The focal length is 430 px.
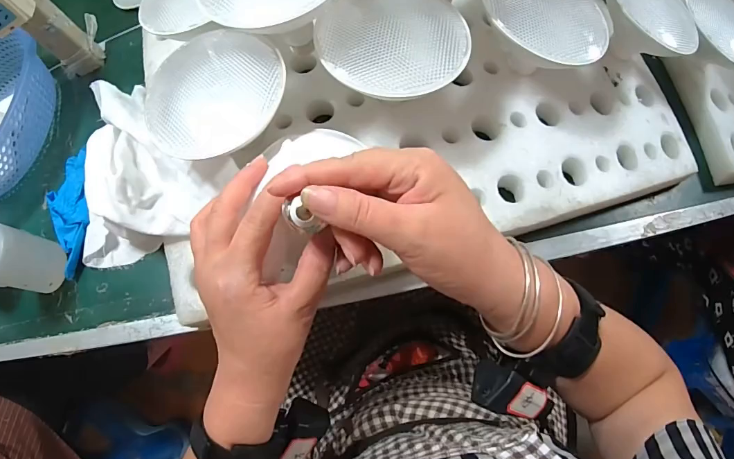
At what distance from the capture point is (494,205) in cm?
35.0

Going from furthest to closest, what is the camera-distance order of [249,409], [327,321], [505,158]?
[327,321] > [505,158] > [249,409]

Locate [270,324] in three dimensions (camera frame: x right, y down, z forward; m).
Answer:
(-0.056, 0.055, 0.237)

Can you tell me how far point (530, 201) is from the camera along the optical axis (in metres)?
0.353

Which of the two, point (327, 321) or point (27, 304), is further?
point (327, 321)

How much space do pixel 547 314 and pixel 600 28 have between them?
256mm

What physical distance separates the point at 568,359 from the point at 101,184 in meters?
0.397

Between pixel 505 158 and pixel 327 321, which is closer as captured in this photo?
pixel 505 158

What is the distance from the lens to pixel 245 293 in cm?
23.2

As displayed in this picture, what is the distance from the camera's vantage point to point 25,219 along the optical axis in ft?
1.330

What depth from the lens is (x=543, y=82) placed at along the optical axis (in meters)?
0.383

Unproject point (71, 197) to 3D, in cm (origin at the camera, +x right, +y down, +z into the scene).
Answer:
(-31.9, -4.3, 38.2)

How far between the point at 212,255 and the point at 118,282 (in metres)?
0.217

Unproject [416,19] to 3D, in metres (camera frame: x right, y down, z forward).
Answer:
(0.045, -0.168, 0.311)

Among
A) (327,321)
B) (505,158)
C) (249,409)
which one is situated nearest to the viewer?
(249,409)

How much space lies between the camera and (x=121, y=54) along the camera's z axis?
0.456 meters

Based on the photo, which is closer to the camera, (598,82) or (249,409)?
(249,409)

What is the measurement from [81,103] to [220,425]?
449 mm

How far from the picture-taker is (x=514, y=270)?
0.222m

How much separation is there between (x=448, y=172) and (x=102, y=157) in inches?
12.05

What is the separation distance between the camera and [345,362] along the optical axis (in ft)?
1.960

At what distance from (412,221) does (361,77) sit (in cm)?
13.9

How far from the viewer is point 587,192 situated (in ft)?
1.162
